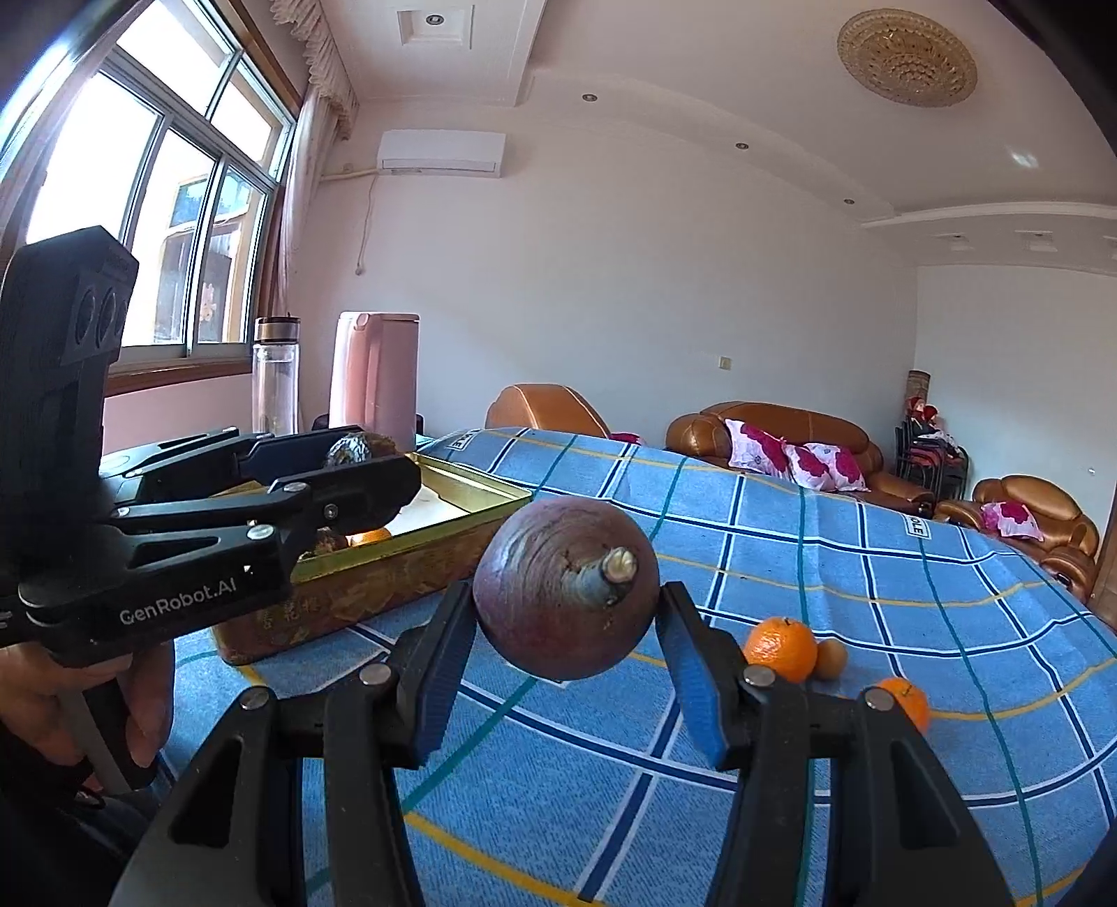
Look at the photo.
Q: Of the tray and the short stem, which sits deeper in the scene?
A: It's the tray.
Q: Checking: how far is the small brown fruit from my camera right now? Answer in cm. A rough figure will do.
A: Approximately 21 centimeters.
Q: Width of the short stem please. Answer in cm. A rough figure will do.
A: That'd be about 1 centimeter.
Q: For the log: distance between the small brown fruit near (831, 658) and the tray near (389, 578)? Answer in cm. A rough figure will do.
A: I'd say 29 centimeters.
